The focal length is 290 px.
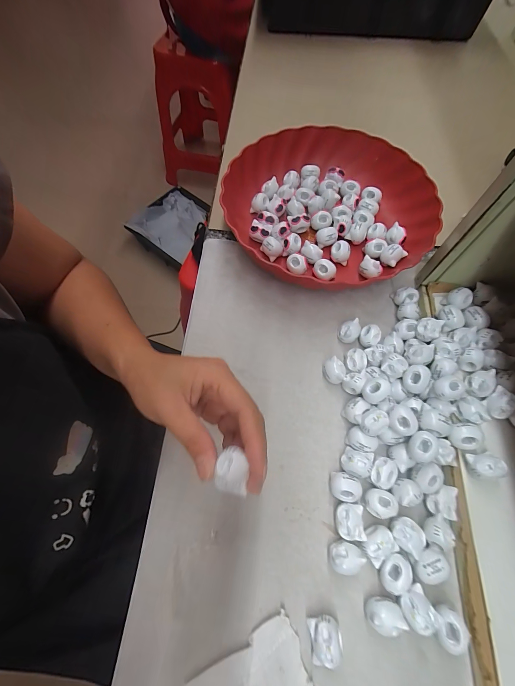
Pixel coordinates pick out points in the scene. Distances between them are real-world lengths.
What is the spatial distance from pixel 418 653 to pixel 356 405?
17.9cm

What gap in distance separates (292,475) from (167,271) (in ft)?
3.78

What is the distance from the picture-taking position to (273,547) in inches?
9.22

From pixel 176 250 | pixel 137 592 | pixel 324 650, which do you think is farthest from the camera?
pixel 176 250

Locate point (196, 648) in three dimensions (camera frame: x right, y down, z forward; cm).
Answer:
(-4.3, 21.6, 20.4)

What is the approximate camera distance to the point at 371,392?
259mm

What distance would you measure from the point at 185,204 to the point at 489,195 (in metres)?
1.29

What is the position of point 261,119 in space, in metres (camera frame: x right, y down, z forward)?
(0.013, -0.696, 0.900)

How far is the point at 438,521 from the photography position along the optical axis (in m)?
0.23

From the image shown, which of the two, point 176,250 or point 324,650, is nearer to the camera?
point 324,650

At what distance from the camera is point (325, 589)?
0.735 ft

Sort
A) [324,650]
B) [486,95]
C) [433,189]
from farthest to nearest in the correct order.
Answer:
[486,95] > [433,189] > [324,650]

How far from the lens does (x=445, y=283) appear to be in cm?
31.0

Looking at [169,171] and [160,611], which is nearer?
[160,611]

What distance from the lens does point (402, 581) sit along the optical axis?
0.690ft

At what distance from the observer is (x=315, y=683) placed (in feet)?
0.66

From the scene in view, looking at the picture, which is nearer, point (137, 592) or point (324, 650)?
point (324, 650)

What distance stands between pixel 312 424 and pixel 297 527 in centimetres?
8.6

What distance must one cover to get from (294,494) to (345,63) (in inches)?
29.00

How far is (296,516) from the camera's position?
24.4 centimetres

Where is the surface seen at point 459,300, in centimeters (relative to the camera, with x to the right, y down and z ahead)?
(20.3, -4.3, 29.1)

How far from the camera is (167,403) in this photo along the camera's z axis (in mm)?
190

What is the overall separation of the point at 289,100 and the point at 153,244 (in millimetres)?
727
